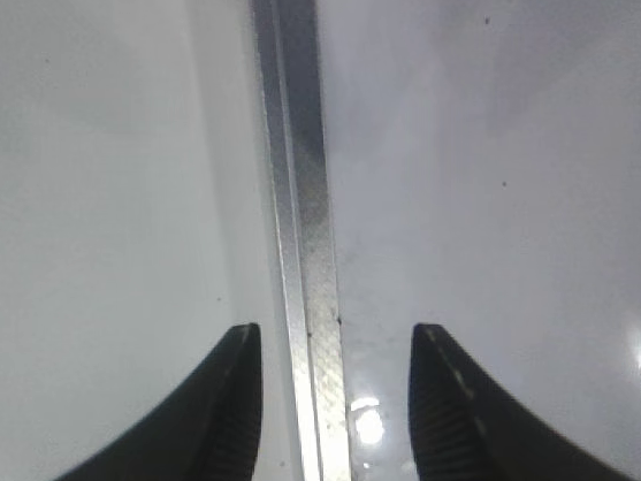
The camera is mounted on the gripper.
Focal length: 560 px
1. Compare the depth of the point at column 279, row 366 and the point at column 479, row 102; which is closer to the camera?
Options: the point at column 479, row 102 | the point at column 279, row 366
the point at column 479, row 102
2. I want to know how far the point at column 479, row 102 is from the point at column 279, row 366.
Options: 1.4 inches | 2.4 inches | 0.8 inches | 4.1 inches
4.1 inches
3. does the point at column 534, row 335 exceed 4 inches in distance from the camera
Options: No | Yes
Yes
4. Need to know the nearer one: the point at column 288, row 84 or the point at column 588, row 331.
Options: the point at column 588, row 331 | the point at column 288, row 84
the point at column 288, row 84
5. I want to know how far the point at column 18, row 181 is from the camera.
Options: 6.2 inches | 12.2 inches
6.2 inches
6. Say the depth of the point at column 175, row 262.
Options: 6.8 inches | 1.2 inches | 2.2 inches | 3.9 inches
6.8 inches
